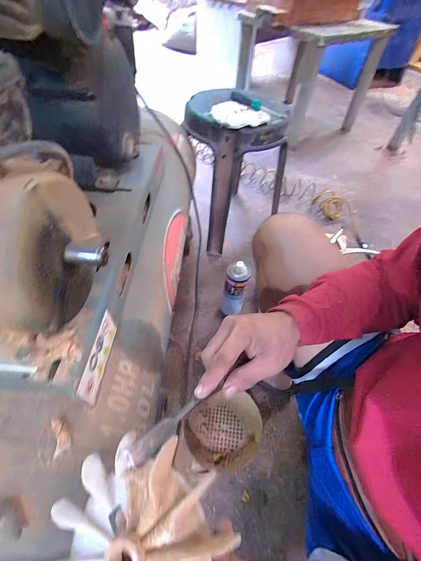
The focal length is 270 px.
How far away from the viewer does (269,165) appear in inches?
52.02

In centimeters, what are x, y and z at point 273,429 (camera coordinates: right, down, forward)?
(15.6, 36.7, 65.6)

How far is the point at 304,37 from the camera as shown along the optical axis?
4.215 feet

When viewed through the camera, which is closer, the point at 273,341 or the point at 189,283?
the point at 273,341

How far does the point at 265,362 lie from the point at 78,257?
21.8 cm

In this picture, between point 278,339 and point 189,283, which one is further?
point 189,283

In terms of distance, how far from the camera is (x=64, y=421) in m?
0.28

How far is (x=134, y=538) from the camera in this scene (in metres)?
0.19

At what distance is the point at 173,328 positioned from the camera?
0.80 meters

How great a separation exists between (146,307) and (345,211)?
110.7 centimetres

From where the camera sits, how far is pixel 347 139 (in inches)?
71.15

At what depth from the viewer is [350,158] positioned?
1.59 m

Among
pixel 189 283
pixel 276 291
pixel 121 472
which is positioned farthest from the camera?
pixel 189 283

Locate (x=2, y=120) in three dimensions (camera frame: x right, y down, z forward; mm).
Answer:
(-166, -128, 212)

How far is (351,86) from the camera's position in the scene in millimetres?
2171

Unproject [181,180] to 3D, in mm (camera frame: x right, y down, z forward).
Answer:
(-74, -252, 674)

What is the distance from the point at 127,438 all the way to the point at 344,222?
1.23m

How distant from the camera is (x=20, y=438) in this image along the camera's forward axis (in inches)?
10.41

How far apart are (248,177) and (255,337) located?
122.2 cm

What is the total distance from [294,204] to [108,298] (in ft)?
3.63

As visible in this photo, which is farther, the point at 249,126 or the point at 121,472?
the point at 249,126

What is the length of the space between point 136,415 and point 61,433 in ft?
0.34

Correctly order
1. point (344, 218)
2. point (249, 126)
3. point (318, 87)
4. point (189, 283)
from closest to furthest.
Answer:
point (249, 126), point (189, 283), point (344, 218), point (318, 87)
